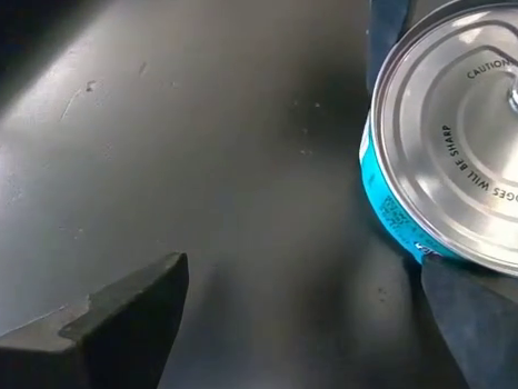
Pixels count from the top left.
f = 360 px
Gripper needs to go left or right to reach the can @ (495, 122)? right
